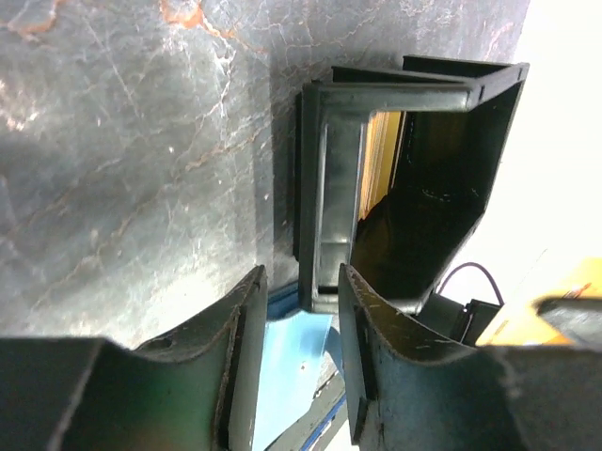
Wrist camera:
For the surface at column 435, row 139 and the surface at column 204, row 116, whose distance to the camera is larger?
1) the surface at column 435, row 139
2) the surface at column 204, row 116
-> 1
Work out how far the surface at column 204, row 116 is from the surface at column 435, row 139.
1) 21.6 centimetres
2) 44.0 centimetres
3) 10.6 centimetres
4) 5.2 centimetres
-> 1
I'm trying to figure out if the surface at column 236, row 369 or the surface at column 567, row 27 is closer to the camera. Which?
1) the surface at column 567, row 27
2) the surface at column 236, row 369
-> 2
